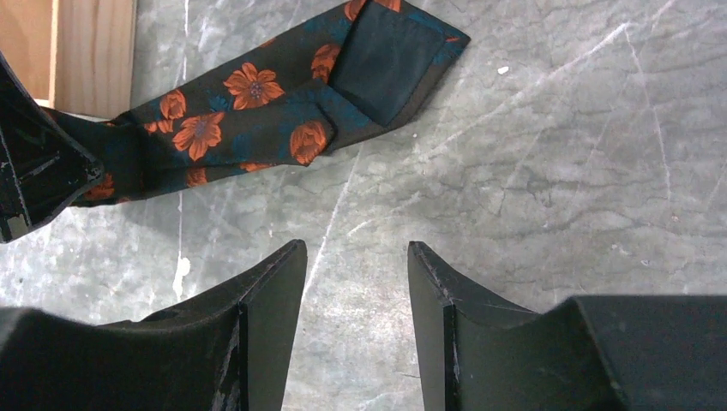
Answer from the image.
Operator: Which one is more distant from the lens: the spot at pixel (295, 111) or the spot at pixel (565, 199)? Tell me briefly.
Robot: My answer is the spot at pixel (295, 111).
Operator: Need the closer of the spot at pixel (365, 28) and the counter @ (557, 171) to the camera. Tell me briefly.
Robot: That would be the counter @ (557, 171).
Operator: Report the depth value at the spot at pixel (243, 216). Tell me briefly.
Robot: Somewhere near 234 mm.
